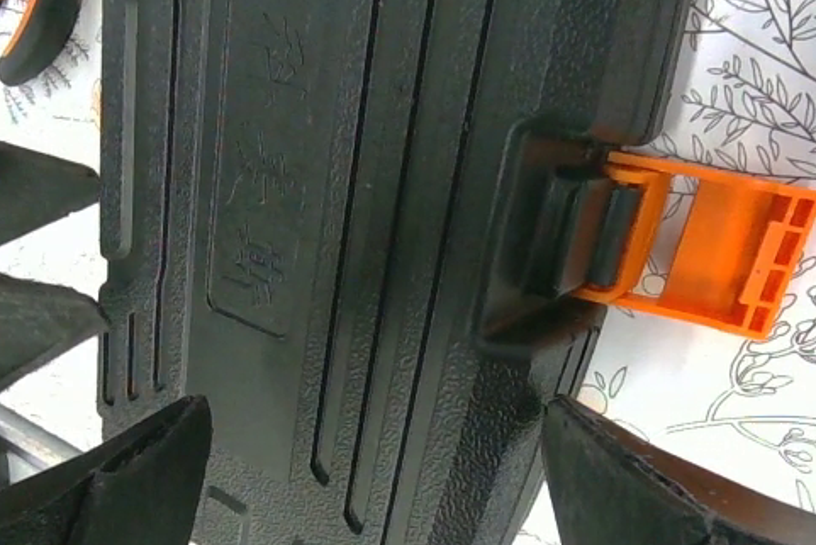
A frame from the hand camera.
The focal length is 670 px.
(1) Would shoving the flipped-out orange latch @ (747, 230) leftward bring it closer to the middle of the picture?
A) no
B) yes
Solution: B)
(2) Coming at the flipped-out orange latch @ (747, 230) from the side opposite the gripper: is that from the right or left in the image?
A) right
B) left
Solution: A)
